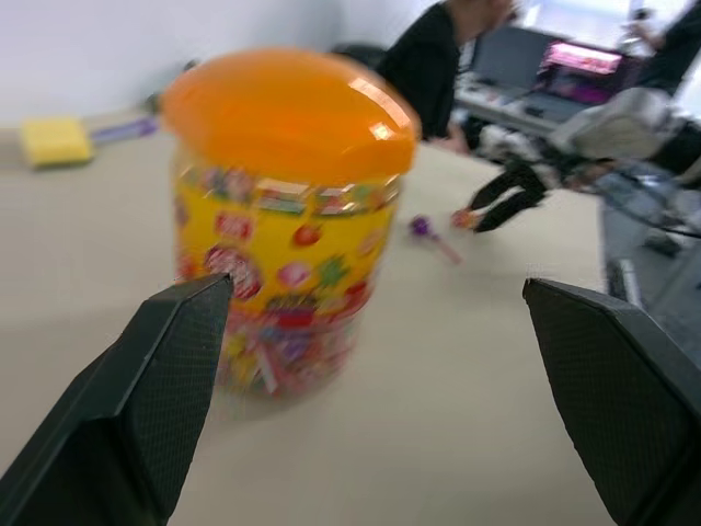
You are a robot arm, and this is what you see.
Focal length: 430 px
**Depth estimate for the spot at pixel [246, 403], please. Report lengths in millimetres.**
The camera is 292 millimetres from the spot at pixel [246, 403].

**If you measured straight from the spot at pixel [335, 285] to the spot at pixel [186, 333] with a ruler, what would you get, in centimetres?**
About 15.8 centimetres.

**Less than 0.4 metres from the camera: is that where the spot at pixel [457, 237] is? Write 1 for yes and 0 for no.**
0

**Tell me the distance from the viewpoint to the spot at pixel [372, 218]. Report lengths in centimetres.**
21.8 centimetres from the camera.

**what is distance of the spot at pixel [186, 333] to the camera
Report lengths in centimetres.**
Depth: 7.4 centimetres.

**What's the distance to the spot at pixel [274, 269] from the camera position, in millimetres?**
The depth is 215 millimetres.

